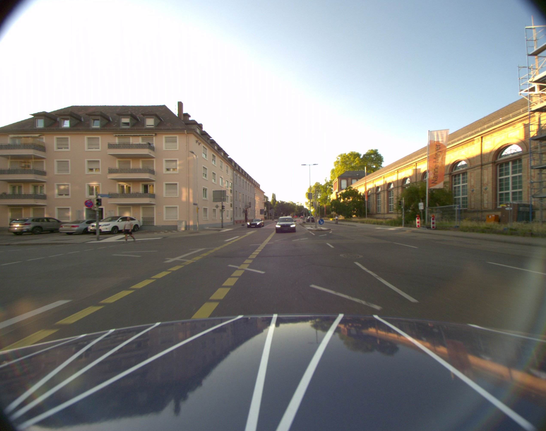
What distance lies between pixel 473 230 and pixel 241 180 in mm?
38302

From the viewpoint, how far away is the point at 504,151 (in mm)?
18067

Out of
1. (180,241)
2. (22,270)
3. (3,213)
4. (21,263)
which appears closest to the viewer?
(22,270)

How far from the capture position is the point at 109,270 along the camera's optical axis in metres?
6.42

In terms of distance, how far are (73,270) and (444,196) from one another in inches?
1116

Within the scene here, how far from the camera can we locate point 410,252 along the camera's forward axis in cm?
879

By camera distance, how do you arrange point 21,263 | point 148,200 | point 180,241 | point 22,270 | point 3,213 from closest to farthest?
point 22,270
point 21,263
point 180,241
point 148,200
point 3,213

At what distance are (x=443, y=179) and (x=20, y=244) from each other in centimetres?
3590

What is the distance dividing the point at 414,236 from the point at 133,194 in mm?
27213

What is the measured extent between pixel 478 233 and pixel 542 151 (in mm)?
7586

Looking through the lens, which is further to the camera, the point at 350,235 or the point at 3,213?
the point at 3,213

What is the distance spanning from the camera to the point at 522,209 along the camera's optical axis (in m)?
15.4

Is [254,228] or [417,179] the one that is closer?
[254,228]

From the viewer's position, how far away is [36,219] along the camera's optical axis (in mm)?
18388

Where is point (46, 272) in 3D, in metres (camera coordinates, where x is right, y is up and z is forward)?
(-7.36, -1.84, 6.41)

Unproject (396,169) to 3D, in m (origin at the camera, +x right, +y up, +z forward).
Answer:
(21.86, 8.18, 34.30)

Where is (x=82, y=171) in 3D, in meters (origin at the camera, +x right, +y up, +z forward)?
(-21.46, 4.91, 22.35)

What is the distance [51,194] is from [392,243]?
34340 millimetres

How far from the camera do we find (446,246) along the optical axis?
10699mm

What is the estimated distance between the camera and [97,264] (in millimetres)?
7403

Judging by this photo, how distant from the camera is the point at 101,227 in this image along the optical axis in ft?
56.9

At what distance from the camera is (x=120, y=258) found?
846 centimetres
